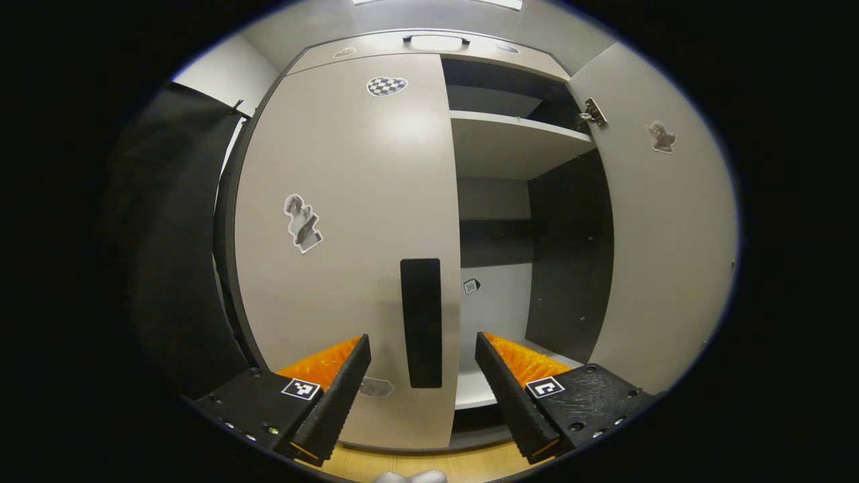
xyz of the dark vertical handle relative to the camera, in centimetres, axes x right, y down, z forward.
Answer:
[-0.5, 7.5, 17.4]
